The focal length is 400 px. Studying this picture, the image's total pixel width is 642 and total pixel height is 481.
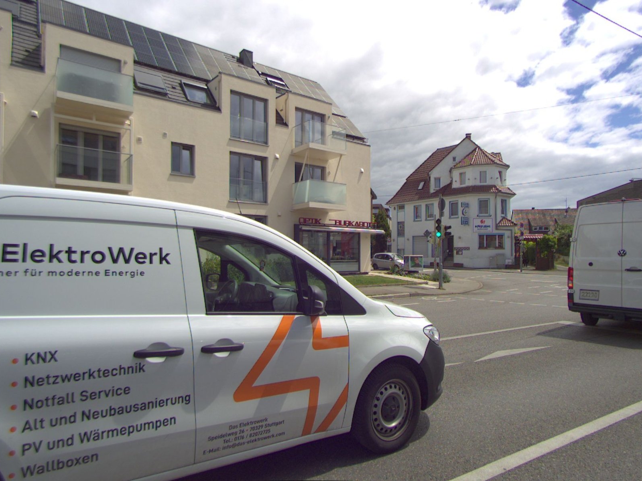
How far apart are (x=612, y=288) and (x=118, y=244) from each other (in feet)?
28.1

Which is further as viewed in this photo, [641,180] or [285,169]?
[641,180]

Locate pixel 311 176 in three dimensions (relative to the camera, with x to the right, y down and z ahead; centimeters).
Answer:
(-53, -332, 2111)

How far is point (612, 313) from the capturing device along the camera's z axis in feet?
24.4

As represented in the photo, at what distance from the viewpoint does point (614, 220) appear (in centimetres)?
758

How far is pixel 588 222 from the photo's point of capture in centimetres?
795

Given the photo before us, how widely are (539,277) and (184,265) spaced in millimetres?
25288

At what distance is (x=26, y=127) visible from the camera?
1343cm

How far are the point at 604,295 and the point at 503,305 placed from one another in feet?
13.8

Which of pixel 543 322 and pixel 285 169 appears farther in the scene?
pixel 285 169

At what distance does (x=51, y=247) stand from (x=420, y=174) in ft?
156

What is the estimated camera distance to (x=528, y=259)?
47.0 meters

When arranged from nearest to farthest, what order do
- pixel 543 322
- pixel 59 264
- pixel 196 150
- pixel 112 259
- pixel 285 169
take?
pixel 59 264
pixel 112 259
pixel 543 322
pixel 196 150
pixel 285 169

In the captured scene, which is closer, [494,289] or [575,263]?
[575,263]

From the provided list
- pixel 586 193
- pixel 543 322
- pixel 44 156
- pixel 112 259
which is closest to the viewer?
pixel 112 259

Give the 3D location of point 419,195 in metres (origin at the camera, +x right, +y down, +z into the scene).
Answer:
(11.18, -4.87, 45.12)

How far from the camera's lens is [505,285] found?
19.6 metres

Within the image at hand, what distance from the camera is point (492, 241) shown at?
48.1 metres

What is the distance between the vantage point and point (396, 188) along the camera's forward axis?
161 ft

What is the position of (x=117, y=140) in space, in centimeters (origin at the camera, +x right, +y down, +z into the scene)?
(-791, -376, 1519)

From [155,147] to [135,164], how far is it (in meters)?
1.11

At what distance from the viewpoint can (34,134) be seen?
44.4ft

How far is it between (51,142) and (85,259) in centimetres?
1494
